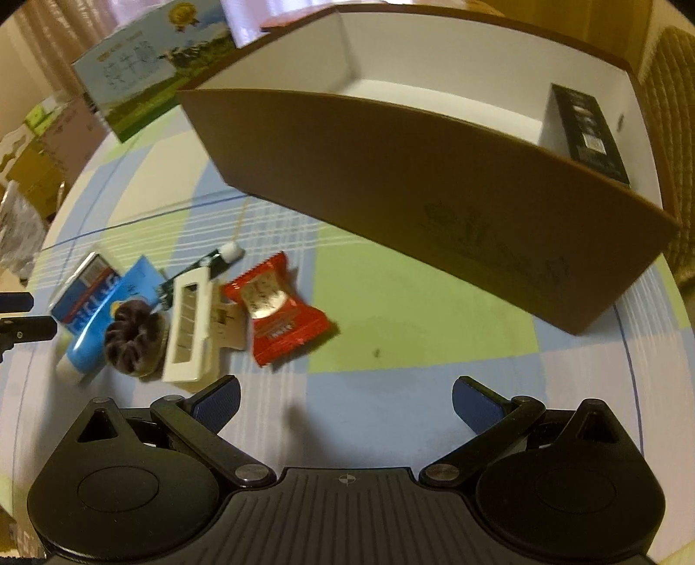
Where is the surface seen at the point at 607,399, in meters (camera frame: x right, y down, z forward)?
(0.166, 0.065, 0.148)

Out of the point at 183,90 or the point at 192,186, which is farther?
the point at 192,186

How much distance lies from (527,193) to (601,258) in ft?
0.159

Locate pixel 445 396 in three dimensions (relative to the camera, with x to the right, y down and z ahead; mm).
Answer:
(56, 57, 173)

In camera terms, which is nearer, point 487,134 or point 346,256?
point 487,134

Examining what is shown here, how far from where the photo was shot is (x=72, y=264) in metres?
0.303

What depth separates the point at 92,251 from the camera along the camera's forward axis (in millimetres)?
212

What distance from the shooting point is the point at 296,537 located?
0.130ft

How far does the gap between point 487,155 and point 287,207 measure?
0.188 metres

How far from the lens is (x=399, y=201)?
6.97 inches

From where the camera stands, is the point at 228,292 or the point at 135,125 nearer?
the point at 228,292

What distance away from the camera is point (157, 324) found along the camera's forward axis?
0.200m

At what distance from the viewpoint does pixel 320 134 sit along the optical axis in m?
0.163

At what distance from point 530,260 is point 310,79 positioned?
31.8 cm

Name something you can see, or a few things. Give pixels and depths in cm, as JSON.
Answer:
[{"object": "brown box", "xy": [434, 173], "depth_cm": 14.2}, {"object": "candy packet", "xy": [282, 313], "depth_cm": 18.9}, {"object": "black carton", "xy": [590, 130], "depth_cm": 14.9}]

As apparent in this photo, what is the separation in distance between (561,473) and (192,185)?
0.378 meters

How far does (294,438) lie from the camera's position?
17.6 centimetres

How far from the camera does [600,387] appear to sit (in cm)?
15.2
